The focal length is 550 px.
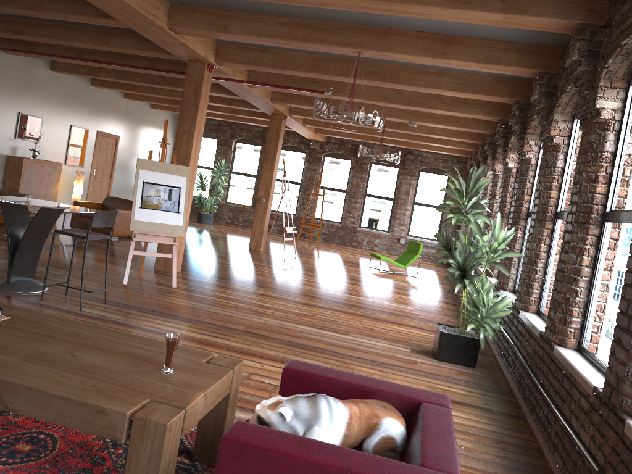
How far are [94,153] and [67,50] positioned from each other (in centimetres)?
417

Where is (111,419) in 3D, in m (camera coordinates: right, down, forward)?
(-0.79, 0.81, 2.12)

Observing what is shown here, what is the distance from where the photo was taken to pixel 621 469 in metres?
2.60

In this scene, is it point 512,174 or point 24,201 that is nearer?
point 24,201

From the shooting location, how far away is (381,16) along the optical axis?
5.58 m

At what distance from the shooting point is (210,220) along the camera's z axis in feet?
55.1

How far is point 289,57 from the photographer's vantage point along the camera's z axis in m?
7.60

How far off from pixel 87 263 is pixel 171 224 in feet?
4.91

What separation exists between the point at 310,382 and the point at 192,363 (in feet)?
2.00

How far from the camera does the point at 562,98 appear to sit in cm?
562

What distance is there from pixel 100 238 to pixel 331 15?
331 cm

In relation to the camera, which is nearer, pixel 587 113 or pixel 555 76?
pixel 587 113

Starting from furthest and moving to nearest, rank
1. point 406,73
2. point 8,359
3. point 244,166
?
1. point 244,166
2. point 406,73
3. point 8,359

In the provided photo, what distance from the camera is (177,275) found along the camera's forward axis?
7.86 metres

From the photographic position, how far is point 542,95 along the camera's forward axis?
220 inches

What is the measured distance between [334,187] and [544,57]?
11.6 m

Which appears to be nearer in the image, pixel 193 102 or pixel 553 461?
pixel 553 461

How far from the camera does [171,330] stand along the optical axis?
5155 millimetres

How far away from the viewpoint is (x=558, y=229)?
5.28 m

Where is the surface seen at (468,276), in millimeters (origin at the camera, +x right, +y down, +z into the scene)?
(1551, 654, 5551)

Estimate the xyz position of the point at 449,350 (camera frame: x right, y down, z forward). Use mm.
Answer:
(1381, 1438, 5676)

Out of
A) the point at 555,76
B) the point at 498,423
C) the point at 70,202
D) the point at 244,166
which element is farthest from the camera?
the point at 244,166

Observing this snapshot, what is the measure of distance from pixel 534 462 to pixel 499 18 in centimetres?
328
